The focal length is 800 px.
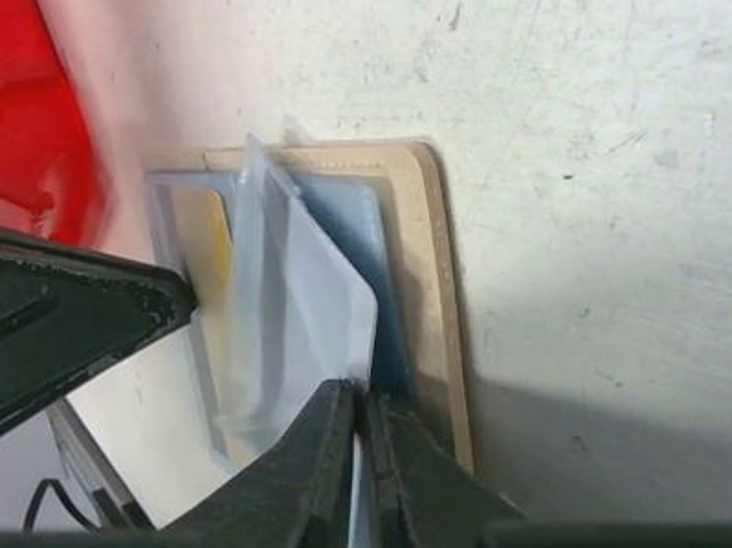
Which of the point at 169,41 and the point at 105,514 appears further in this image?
the point at 105,514

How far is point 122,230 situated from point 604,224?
25.7 centimetres

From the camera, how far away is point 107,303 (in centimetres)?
22.3

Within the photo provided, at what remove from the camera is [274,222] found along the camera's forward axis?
6.92 inches

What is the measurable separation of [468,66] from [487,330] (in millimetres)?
41

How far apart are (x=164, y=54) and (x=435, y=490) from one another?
168mm

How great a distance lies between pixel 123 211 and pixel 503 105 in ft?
0.762

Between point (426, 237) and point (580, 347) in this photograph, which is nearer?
point (580, 347)

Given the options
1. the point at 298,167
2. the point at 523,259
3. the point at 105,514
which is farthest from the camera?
the point at 105,514

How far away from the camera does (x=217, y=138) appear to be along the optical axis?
20.5cm

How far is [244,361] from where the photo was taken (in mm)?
213

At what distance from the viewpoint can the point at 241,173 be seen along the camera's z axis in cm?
19.0

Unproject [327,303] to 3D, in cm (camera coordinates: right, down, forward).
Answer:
(-0.8, 0.6, 16.1)

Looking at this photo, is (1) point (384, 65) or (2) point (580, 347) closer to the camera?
(2) point (580, 347)

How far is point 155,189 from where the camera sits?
26.2 centimetres

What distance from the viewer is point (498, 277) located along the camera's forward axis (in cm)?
12.2

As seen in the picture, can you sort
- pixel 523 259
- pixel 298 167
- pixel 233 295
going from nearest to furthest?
pixel 523 259 → pixel 298 167 → pixel 233 295

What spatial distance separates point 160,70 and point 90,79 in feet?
0.262

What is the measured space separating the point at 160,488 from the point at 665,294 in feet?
1.232

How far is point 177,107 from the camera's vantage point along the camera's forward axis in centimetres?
22.6

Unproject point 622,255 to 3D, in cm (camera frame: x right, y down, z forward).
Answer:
(3.2, -0.2, 9.9)

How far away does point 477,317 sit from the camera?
129 millimetres

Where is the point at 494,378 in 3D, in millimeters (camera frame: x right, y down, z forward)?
(21, 17, 130)
